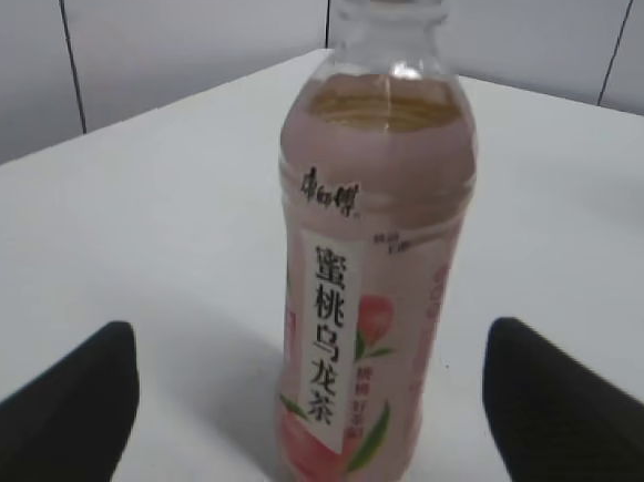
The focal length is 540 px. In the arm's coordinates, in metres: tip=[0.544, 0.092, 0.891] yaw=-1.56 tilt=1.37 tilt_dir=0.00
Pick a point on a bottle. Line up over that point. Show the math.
Bottle: pixel (376, 262)
Going straight down, the gripper lands: below the image
Gap right in the image ~ 0.022 m
Gap up in the image ~ 0.050 m
Image right, in the arm's axes = (cos(yaw), sin(yaw)) = (cos(-1.56), sin(-1.56)) = (0.011, -1.000)
Image up, in the arm's axes = (-sin(yaw), cos(yaw)) = (1.000, 0.011)
Move = gap right * image right + gap up * image up = 0.022 * (0.011, -1.000) + 0.050 * (1.000, 0.011) = (0.050, -0.021) m
Goal = tip + move = (0.544, 0.092) + (0.050, -0.021) = (0.594, 0.071) m
Distance to move = sqrt(0.050**2 + (-0.021)**2) = 0.054 m
Lined up before moving (within 0.02 m)? 0.054 >= 0.02, so no
